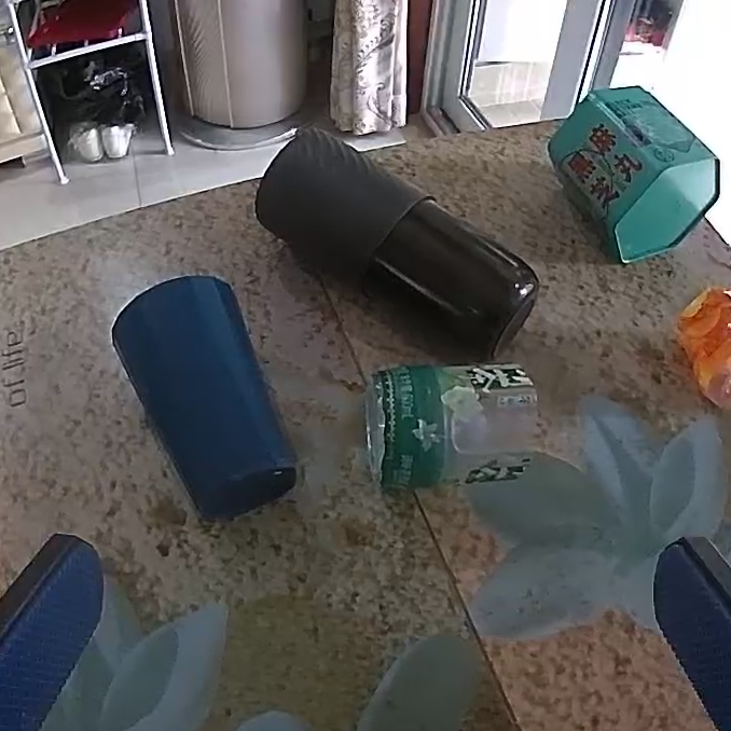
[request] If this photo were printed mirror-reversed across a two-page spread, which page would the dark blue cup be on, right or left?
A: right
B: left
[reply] A
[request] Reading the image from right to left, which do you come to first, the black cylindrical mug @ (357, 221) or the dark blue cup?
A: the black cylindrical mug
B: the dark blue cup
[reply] A
